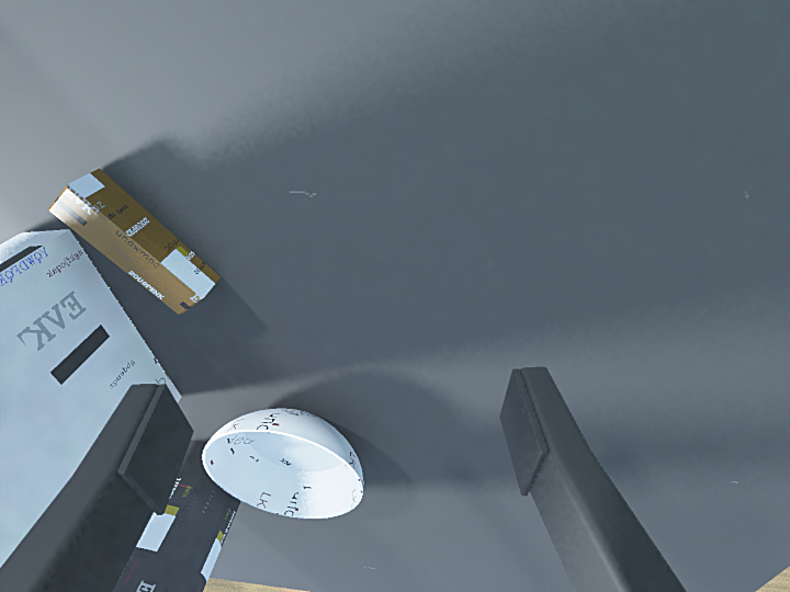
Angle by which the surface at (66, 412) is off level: 90°
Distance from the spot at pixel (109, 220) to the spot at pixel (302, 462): 16.6 cm
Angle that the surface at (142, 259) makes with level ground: 1°
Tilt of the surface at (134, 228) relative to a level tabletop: 90°
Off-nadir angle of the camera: 38°
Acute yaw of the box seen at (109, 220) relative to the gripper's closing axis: 53°
